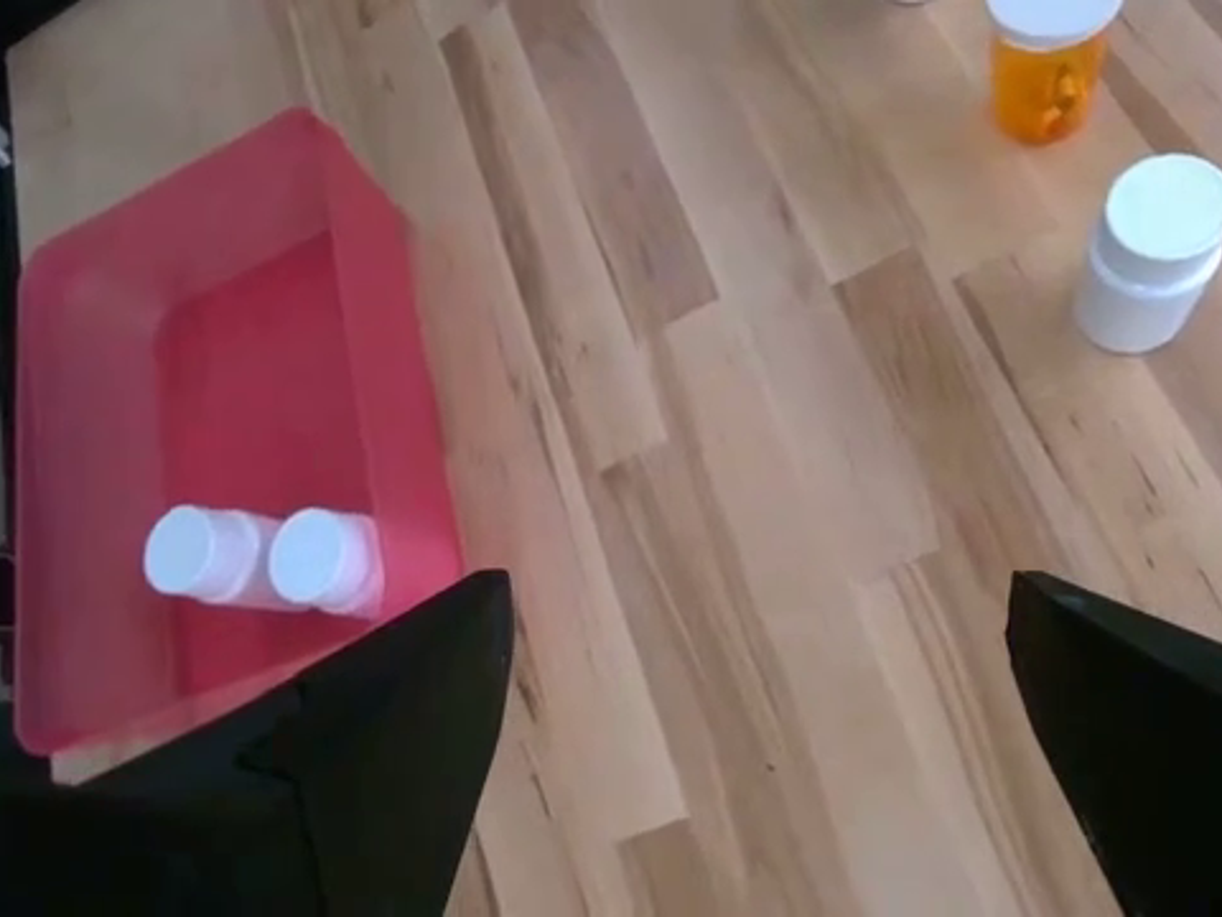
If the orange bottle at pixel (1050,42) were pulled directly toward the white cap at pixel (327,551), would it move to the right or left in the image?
left
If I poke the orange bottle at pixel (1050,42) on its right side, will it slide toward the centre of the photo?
yes
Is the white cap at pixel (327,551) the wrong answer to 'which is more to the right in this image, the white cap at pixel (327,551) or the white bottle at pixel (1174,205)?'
yes
